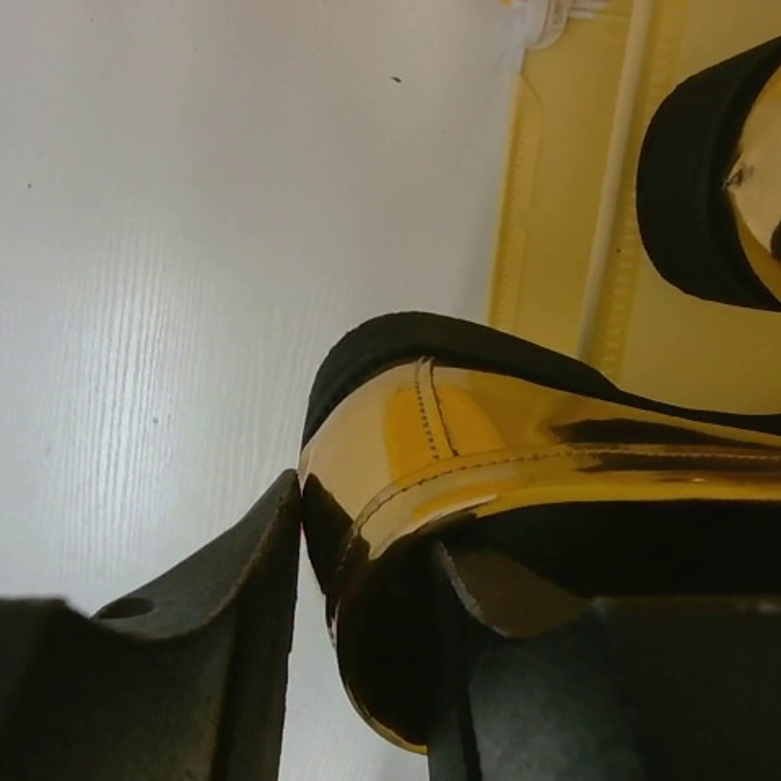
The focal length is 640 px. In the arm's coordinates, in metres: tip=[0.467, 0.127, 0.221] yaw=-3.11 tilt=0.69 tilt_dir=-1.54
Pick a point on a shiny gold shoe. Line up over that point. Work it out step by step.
Shiny gold shoe: at (449, 427)
Going straight down, the gripper lands at: (350, 480)
Gap right in the image ~ 0.019 m
Gap up in the image ~ 0.019 m
Image right, in the arm's axes = (cos(yaw), sin(yaw)) = (cos(-3.11), sin(-3.11)) = (-1.000, -0.032)
Image up, in the arm's axes = (-sin(yaw), cos(yaw)) = (0.032, -1.000)
Move = gap right * image right + gap up * image up = 0.019 * (-1.000, -0.032) + 0.019 * (0.032, -1.000) = (-0.018, -0.020) m
Target = tip + move = (0.467, 0.127) + (-0.018, -0.020) = (0.449, 0.107) m
Length of the move = sqrt((-0.018)**2 + (-0.020)**2) = 0.027 m
Already lined up (within 0.02 m)? 0.027 >= 0.02, so no
